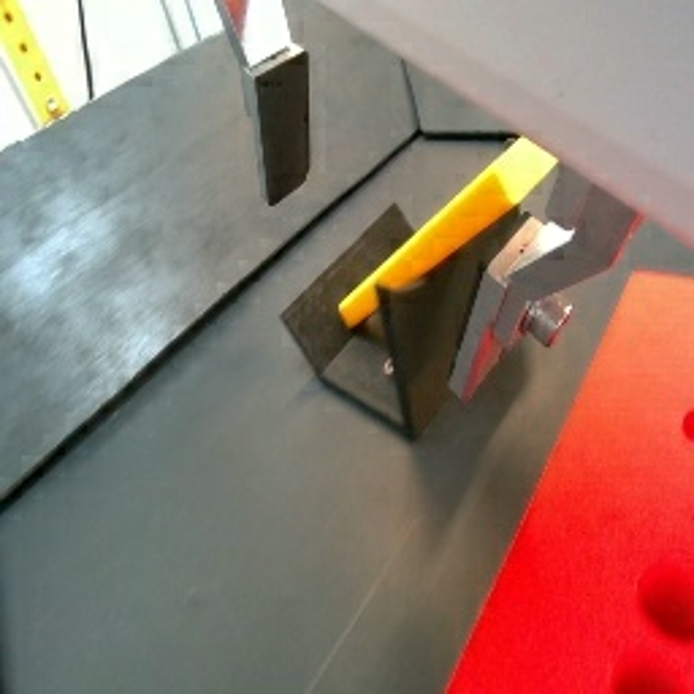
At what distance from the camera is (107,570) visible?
0.24 m

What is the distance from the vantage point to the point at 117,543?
250 mm

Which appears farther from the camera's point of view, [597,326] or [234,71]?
[234,71]

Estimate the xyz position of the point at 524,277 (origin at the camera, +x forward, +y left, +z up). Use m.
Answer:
(0.105, -0.046, 0.013)

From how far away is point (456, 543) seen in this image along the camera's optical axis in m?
0.19

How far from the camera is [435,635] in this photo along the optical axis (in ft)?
0.55

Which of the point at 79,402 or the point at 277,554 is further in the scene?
the point at 79,402

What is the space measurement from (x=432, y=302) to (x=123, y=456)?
23.1 centimetres

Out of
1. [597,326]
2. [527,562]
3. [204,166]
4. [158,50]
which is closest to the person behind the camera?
[527,562]

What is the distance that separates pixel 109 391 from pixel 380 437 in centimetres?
22.8

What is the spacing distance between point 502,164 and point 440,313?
73mm

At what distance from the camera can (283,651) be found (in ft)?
0.59

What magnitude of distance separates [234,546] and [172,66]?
1.251 ft

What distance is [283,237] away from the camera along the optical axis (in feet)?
1.38

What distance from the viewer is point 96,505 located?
0.28 meters

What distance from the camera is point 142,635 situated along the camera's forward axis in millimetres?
207

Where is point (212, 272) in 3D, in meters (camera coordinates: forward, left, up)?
(0.388, 0.115, 0.053)

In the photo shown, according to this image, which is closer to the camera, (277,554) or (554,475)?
(554,475)

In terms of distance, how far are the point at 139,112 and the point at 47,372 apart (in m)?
0.21

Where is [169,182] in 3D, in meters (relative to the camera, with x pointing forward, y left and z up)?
(0.399, 0.160, 0.118)

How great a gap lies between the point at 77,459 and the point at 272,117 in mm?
270

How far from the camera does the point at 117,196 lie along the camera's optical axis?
0.38 metres

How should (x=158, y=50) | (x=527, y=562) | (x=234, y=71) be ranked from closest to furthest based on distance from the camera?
(x=527, y=562) < (x=234, y=71) < (x=158, y=50)
